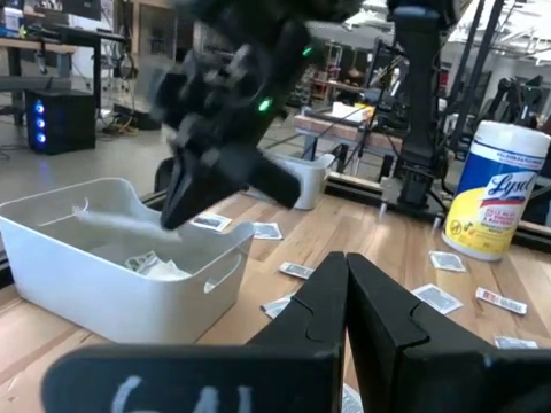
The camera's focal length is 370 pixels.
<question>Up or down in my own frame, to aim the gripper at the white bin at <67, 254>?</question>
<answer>down</answer>
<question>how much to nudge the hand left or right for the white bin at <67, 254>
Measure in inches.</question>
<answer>7.9 to the left</answer>
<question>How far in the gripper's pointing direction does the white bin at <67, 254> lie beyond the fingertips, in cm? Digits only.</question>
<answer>15.5</answer>
